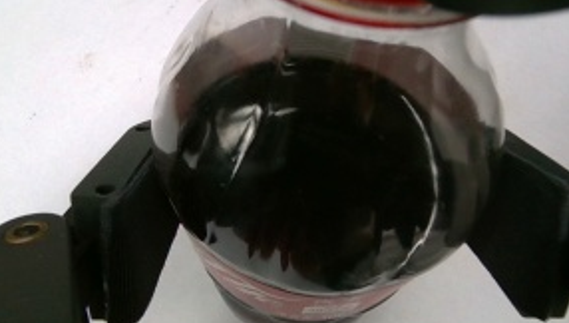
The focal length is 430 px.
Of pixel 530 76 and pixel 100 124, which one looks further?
pixel 530 76

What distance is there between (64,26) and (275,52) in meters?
0.23

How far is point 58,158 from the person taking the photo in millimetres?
213

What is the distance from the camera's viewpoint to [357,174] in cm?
6.5

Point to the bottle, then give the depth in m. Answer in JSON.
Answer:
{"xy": [329, 180], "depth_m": 0.065}

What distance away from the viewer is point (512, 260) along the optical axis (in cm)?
8.5

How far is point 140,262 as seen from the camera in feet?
0.27

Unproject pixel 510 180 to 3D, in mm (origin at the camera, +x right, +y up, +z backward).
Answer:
(45, -4, -85)

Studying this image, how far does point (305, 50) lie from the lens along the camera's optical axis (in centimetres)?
6.3

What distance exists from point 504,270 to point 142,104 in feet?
0.63

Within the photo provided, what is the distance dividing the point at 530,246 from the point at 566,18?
257mm

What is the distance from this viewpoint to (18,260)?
0.06 metres

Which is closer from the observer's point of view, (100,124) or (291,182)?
(291,182)

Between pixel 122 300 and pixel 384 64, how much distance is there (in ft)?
0.20

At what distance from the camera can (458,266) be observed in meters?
0.20

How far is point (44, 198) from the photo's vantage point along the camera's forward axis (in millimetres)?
204

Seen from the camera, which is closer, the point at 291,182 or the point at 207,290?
the point at 291,182

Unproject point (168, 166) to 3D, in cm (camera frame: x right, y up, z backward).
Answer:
(-2.1, -0.1, -7.8)
